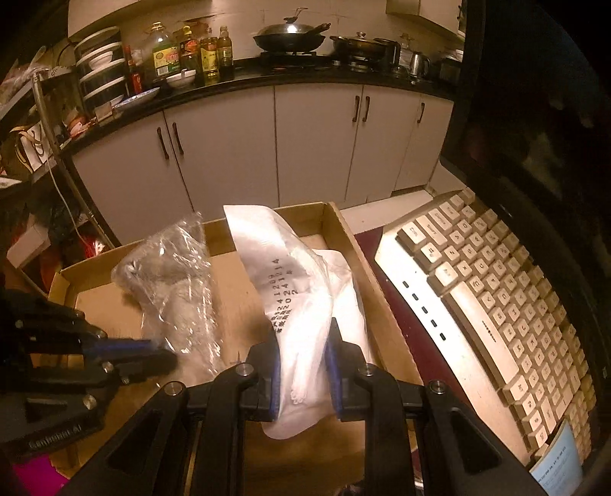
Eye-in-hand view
which one closer to camera, pixel (184, 268) or pixel (425, 153)?
pixel (184, 268)
the depth at pixel (315, 80)? Report lengths in centimetres. Round it. Just the number.
67
What depth does the camera see pixel (178, 251) at? Report lengths in centimetres. Round it. Just the number.
15
Which is closest to the camera between pixel (212, 203) and pixel (219, 105)?
pixel (219, 105)
Between pixel (212, 203) and pixel (184, 268), what's the distance? Report lengths in centimetres. Round it. Just the number.
87
Does the gap between the lens and pixel (155, 101) exceed 20 cm?
Yes.
What's the straight distance from pixel (425, 153) over to pixel (155, 101)? Report lengths in centimetres. Round it. Just the number.
144
